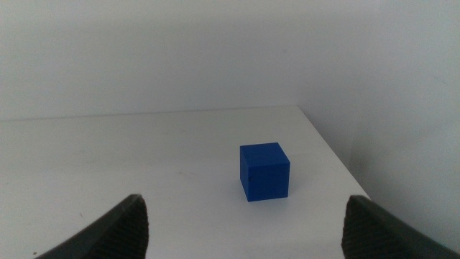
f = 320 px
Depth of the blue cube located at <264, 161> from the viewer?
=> 38.5 cm
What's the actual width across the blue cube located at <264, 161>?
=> 6.2 cm
